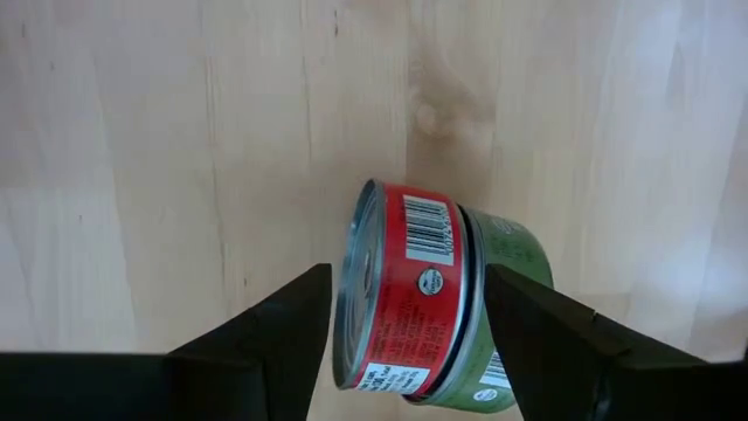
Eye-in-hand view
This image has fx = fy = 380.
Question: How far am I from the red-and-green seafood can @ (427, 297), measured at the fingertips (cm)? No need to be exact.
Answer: 1 cm away.

